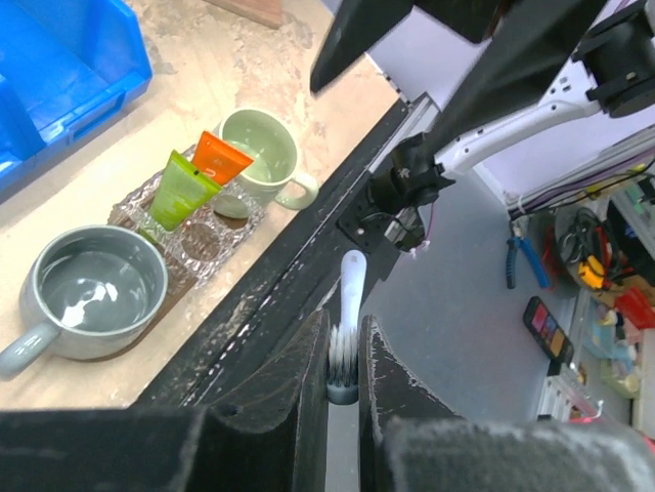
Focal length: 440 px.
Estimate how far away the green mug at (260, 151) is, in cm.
50.3
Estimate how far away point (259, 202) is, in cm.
48.5
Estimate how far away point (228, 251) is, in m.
0.418
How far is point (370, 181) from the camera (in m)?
0.690
